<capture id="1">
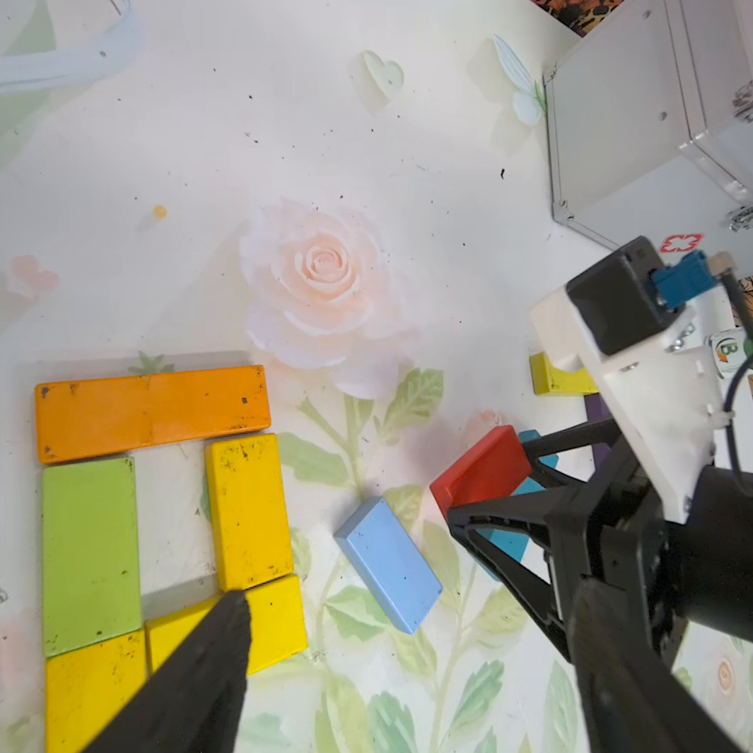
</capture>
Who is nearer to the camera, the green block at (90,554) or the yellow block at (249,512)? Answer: The green block
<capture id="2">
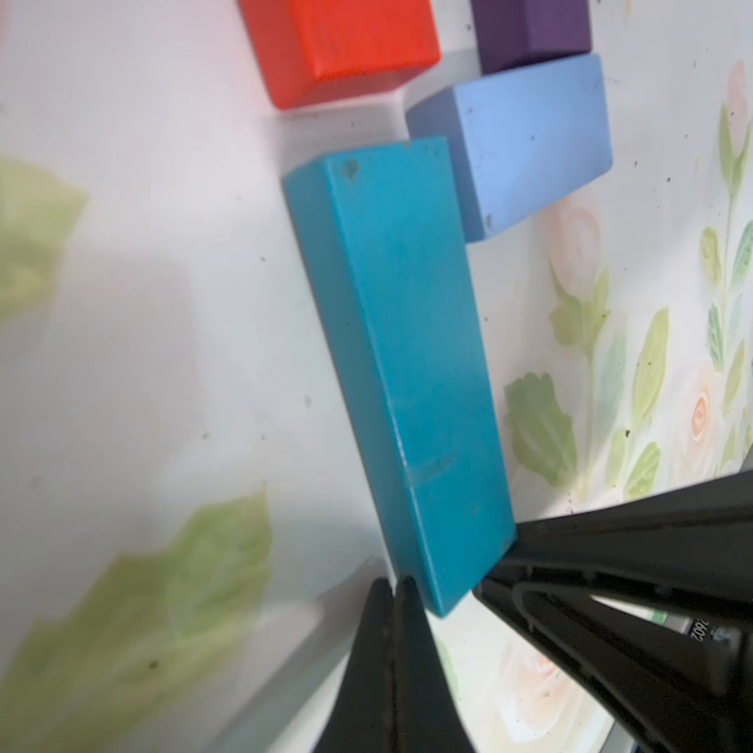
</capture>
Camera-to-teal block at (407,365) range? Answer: 8.0 cm
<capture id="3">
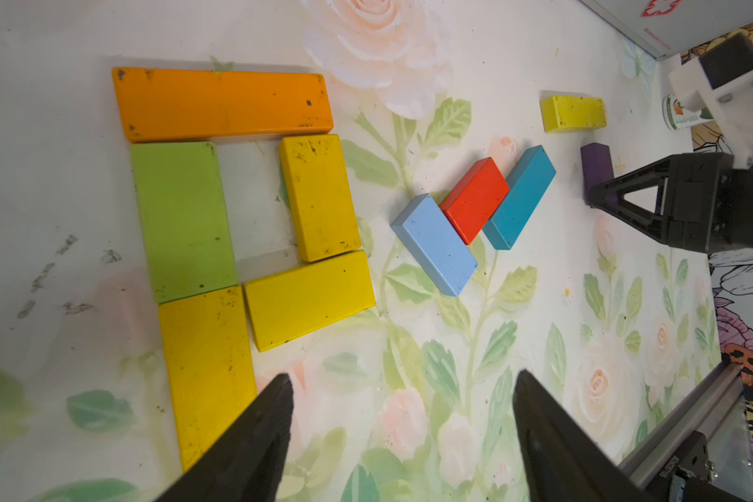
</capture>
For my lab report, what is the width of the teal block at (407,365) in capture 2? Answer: 3.2 cm
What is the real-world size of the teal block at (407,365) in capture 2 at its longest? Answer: 9.0 cm
